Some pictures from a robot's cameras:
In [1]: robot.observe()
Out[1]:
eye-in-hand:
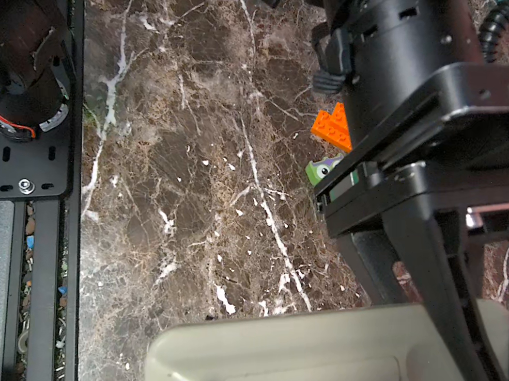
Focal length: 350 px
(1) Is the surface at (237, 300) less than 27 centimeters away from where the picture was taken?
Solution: Nope.
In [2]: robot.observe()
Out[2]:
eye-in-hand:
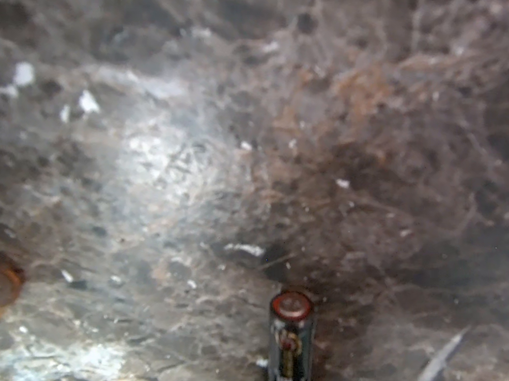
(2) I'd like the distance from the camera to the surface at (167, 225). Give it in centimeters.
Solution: 7.8 centimeters.
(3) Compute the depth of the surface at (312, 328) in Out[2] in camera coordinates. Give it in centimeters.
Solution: 7.7 centimeters.
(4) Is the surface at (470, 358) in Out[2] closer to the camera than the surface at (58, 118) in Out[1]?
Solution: Yep.
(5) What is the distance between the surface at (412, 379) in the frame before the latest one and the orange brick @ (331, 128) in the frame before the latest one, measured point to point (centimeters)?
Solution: 37.7 centimeters.
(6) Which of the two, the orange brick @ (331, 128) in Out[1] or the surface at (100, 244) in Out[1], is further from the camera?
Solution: The orange brick @ (331, 128) in Out[1].
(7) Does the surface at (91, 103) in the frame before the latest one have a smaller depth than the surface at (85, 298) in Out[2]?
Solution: Nope.
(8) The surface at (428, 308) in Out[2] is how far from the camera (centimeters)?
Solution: 7.7 centimeters.
